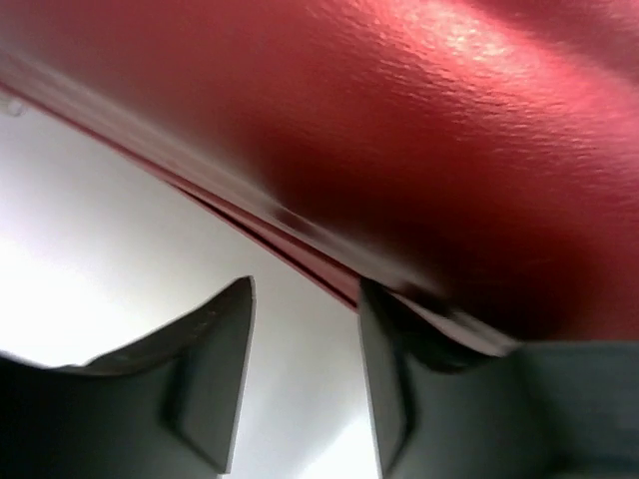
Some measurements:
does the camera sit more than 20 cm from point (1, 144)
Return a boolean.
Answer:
True
